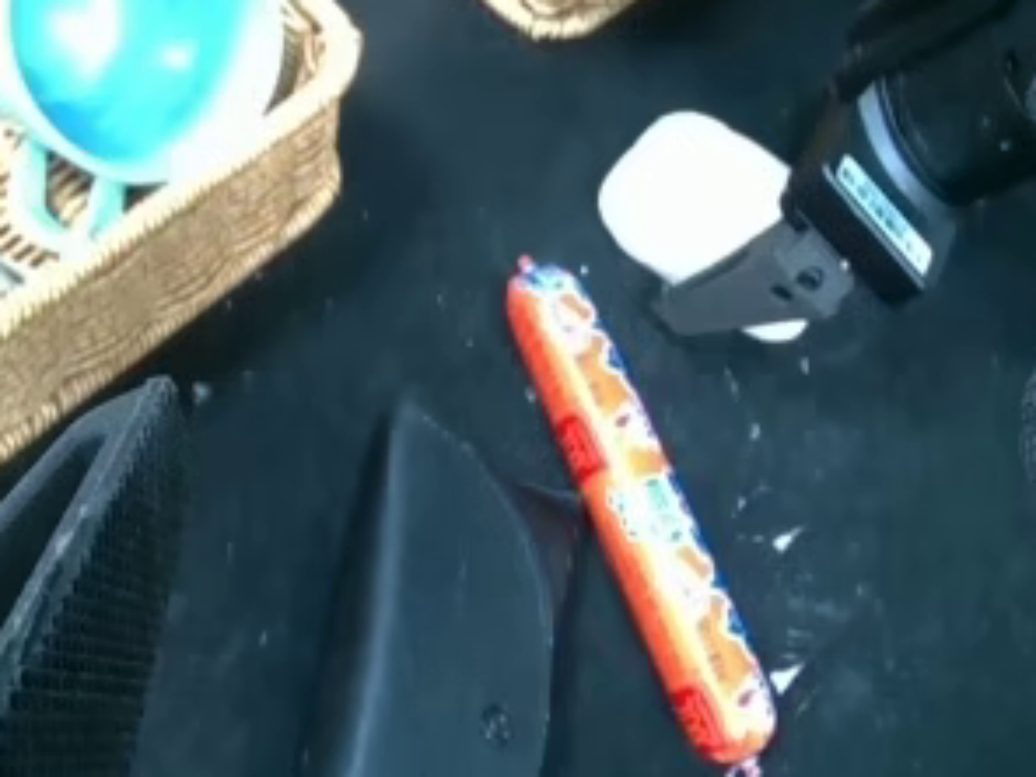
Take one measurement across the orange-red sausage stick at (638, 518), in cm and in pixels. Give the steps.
Physical size ≈ 2.7 cm
Edges: (601, 535), (684, 498)
Apparent size = sqrt((684 - 601)^2 + (535 - 498)^2) = 91 px
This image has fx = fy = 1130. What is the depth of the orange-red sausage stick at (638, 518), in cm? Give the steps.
Distance = focal length * physical size / apparent size = 1130 * 2.7 / 91 = 33.5 cm
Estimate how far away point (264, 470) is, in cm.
34.6
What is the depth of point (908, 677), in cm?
35.8
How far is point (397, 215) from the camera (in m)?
0.390
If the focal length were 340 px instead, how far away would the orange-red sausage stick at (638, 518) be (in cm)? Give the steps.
Distance = focal length * physical size / apparent size = 340 * 2.7 / 91 = 10.1 cm
